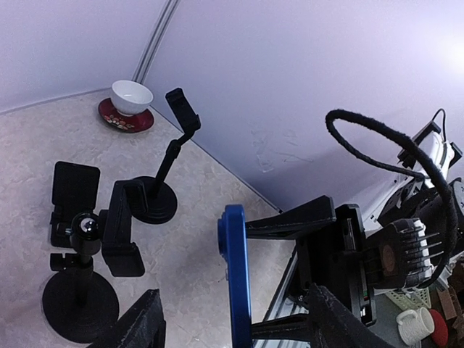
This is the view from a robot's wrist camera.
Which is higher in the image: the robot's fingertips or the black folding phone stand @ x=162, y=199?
the black folding phone stand @ x=162, y=199
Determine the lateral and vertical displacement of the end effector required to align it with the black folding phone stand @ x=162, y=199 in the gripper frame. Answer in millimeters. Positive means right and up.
(-140, -175)
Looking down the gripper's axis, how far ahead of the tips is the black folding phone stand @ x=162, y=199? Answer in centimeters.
36.0
